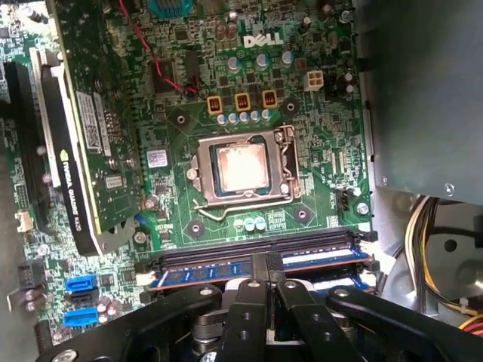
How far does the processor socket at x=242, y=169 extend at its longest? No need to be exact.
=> Roughly 7 cm
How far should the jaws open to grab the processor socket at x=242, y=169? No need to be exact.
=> Roughly 5 cm
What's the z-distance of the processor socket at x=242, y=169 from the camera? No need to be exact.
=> Roughly 20 cm
